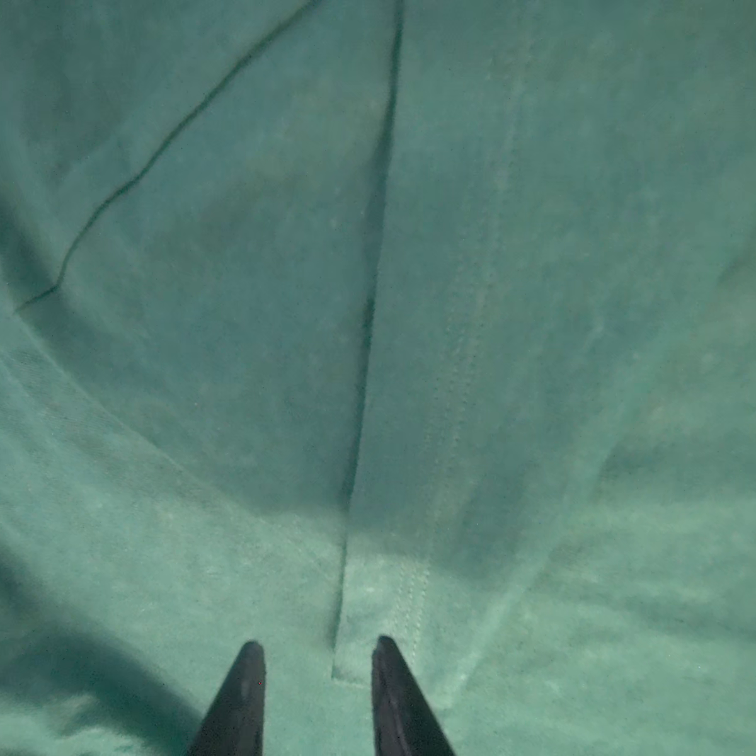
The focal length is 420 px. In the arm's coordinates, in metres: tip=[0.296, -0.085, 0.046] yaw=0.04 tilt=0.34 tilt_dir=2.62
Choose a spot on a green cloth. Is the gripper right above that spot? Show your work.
Green cloth: pixel (344, 321)
Spot straight below the gripper: (344, 550)
Offset right in the picture ≈ 0.000 m
Offset up in the picture ≈ 0.063 m
Picture right, in the arm's axes = (cos(yaw), sin(yaw)) = (cos(0.04), sin(0.04)) = (0.999, 0.040)
Picture up, in the arm's axes = (-sin(yaw), cos(yaw)) = (-0.040, 0.999)
Move = offset right × picture right + offset up × picture up = 0.000 × (0.999, 0.040) + 0.063 × (-0.040, 0.999) = (-0.003, 0.063) m
New position = tip + move = (0.296, -0.085) + (-0.003, 0.063) = (0.293, -0.022) m
Length of the move = √((-0.003)² + 0.063²) = 0.063 m
Lined up (within 0.02 m)? 0.063 ≥ 0.02, so no
